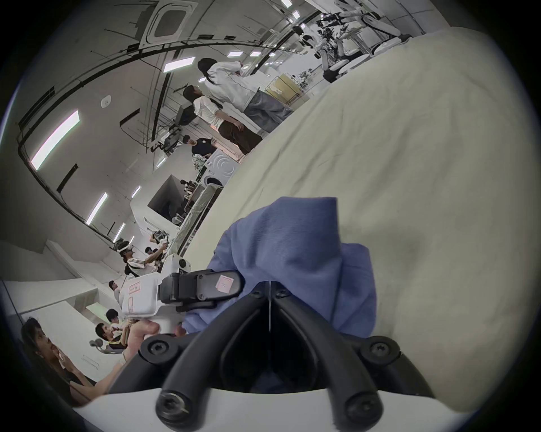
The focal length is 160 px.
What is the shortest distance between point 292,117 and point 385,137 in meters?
0.711

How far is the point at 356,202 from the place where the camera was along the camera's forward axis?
14.8 centimetres

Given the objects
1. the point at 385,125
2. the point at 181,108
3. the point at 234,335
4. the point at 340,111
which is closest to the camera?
the point at 234,335

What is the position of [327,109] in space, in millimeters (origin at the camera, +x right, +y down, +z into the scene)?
(169, -315, 385)

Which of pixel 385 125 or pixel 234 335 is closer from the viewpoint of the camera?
pixel 234 335

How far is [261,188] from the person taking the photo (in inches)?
15.83

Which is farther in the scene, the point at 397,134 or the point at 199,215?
the point at 199,215

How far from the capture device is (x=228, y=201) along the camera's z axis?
66.3 centimetres

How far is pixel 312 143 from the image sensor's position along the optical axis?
0.322 meters

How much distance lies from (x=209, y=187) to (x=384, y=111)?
2.234 metres

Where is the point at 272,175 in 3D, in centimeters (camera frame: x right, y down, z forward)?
(0.6, -10.2, 39.4)

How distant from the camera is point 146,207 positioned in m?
5.508

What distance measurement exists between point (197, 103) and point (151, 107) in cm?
539.8

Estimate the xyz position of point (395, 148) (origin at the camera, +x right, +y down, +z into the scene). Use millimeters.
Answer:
(141, -76, 133)

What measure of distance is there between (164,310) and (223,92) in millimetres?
1908

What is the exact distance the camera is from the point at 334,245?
111 mm

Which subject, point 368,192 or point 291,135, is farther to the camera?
point 291,135

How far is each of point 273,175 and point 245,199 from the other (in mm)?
112

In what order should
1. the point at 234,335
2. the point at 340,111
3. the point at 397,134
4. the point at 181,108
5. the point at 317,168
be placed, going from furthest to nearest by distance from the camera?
the point at 181,108 > the point at 340,111 > the point at 317,168 > the point at 397,134 > the point at 234,335

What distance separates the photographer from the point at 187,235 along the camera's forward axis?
172.4 cm

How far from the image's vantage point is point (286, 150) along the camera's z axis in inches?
17.47

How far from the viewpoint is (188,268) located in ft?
0.808

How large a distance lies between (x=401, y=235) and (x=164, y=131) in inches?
336.94
